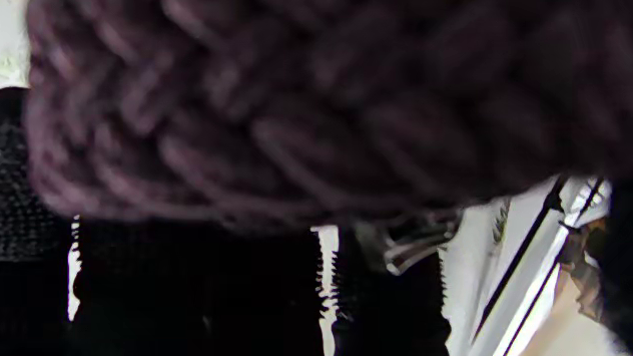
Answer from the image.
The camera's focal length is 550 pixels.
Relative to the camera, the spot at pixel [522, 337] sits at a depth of 2.4 m.
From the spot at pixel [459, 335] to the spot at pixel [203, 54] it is 1.4 m.
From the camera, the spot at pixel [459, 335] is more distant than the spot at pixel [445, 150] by 1.4 m.
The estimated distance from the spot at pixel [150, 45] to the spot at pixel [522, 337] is 2.6 m.
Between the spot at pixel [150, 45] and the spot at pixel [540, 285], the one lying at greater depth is the spot at pixel [540, 285].
